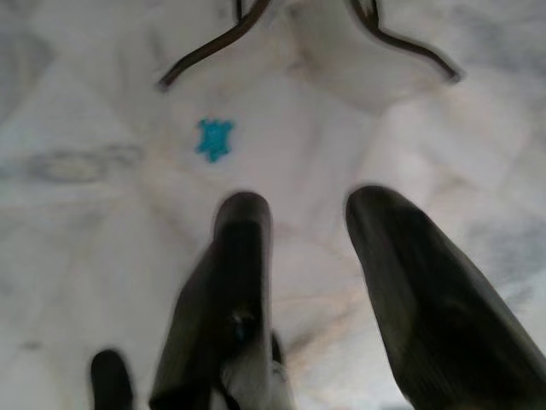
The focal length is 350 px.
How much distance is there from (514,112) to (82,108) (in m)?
0.95

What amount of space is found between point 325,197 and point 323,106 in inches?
8.58

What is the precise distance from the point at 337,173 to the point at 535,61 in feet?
1.74

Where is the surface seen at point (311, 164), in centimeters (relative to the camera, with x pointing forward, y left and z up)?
(69.9, -7.8, 7.5)

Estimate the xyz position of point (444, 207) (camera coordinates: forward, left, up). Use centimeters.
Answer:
(64.2, -32.1, -1.1)

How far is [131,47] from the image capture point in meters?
0.81

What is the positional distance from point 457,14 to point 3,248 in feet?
3.67

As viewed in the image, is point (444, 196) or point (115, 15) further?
point (115, 15)

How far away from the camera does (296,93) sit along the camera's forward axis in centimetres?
76.4

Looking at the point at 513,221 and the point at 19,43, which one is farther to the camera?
the point at 19,43

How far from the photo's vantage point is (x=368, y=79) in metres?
0.77

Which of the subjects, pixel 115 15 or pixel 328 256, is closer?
pixel 328 256

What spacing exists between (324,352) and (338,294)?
10.2 cm

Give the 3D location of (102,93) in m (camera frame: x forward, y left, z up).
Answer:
(0.783, 0.388, 0.246)

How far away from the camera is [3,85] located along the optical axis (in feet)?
2.65

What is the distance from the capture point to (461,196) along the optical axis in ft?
2.12

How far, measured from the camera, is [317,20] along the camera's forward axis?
31.81 inches

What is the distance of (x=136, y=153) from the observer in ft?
2.36

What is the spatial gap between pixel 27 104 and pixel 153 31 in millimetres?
337

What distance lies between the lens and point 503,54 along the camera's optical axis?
2.531 feet

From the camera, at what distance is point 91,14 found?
32.71 inches
